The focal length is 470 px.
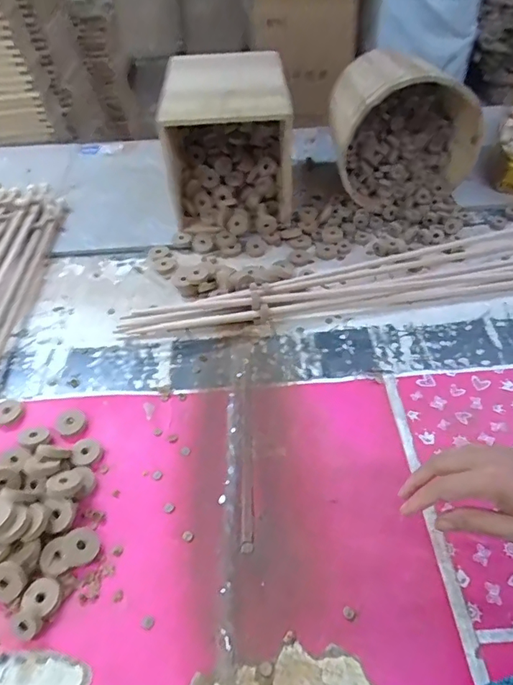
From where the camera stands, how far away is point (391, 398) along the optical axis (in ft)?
1.933

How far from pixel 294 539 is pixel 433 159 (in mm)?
690

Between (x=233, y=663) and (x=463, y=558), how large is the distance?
23.9 cm

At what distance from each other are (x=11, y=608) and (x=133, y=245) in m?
0.567

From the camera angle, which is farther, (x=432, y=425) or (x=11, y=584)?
(x=432, y=425)

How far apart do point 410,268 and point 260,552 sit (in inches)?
18.56

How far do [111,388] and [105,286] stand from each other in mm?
210

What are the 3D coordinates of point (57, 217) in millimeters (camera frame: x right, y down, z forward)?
(-361, -227, 863)

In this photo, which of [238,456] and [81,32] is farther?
[81,32]

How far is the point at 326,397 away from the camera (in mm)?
595

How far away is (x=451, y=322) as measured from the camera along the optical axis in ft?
2.187

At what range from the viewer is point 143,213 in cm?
88.6

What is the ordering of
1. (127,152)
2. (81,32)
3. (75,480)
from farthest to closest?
(81,32) > (127,152) > (75,480)

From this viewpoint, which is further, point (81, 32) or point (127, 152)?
point (81, 32)

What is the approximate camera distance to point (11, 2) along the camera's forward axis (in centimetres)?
111.7

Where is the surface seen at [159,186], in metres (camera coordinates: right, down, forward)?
(-0.189, -0.305, 0.931)

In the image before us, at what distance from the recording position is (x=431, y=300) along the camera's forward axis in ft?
2.260

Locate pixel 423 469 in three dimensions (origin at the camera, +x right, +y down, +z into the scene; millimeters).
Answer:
(154, 117, 437)

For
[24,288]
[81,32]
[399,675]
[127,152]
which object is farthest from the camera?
[81,32]

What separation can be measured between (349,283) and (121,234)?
16.35 inches

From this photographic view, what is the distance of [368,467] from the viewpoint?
53.0cm

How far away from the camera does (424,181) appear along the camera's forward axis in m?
0.830

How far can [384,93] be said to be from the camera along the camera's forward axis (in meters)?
0.710
